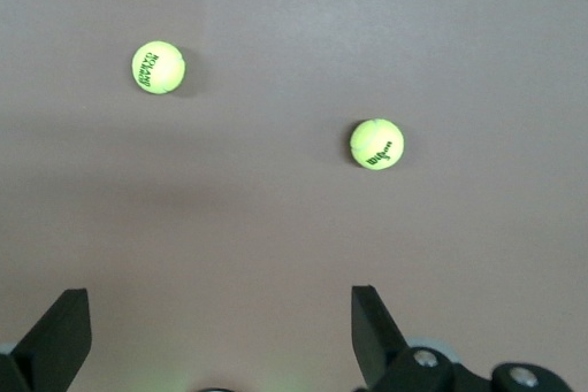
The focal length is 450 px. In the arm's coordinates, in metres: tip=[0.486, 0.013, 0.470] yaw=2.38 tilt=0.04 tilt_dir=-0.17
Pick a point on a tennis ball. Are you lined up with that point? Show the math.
Tennis ball: pixel (159, 67)
Where the gripper would land: (250, 128)
Gap right in the picture ≈ -0.112 m
Gap up in the picture ≈ 0.087 m
Picture right, in the arm's axes = (cos(yaw), sin(yaw)) = (cos(2.38), sin(2.38)) = (-0.724, 0.690)
Picture up, in the arm's axes = (-sin(yaw), cos(yaw)) = (-0.690, -0.724)
Move = gap right × picture right + gap up × picture up = -0.112 × (-0.724, 0.690) + 0.087 × (-0.690, -0.724) = (0.021, -0.140) m
Goal = tip + move = (0.486, 0.013) + (0.021, -0.140) = (0.507, -0.127) m
Length of the move = √(0.021² + (-0.140)²) = 0.142 m
Lined up (within 0.02 m)? 0.142 ≥ 0.02, so no
